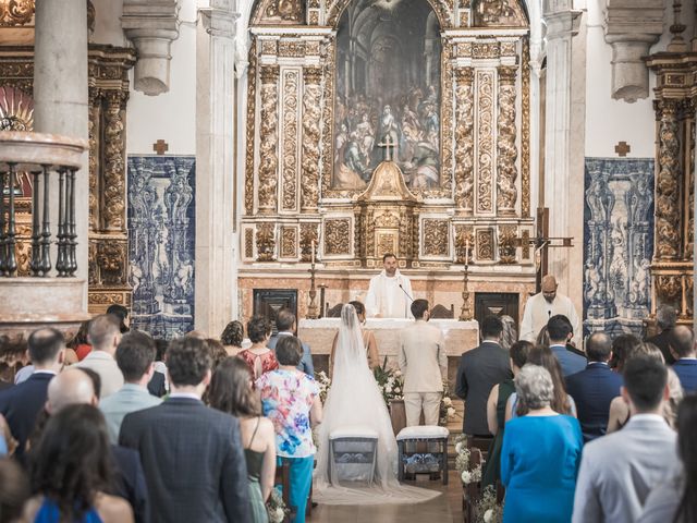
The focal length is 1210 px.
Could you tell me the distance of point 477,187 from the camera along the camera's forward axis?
21.0 meters

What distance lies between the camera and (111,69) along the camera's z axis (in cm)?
1708

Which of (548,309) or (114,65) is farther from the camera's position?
(114,65)

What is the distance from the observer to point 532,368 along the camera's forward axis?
597 centimetres

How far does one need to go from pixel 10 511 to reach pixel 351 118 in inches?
739

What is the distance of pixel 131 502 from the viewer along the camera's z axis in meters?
4.54

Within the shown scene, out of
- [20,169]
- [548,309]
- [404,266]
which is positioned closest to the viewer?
[20,169]

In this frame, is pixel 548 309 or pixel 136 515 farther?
pixel 548 309

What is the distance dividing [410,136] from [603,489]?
17.4m

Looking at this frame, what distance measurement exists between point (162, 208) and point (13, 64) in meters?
2.95

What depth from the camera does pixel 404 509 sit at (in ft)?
33.8

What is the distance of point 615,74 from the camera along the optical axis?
56.0 ft

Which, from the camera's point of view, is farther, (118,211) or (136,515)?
(118,211)

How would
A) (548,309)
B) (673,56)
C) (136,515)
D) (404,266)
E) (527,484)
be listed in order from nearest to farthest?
(136,515) → (527,484) → (548,309) → (673,56) → (404,266)

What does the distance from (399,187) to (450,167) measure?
1.09 m

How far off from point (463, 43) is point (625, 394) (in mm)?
16898

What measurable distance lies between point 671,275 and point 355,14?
315 inches

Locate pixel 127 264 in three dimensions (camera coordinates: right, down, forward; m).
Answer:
(-3.17, 0.04, 17.41)

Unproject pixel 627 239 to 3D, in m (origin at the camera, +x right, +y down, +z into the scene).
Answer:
(3.99, -0.32, 17.30)

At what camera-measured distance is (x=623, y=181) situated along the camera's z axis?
17250mm

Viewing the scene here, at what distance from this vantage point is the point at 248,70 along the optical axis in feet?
69.4

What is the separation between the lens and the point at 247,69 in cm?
2114

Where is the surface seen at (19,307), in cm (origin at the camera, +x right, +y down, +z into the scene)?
(-248, 35, 912)
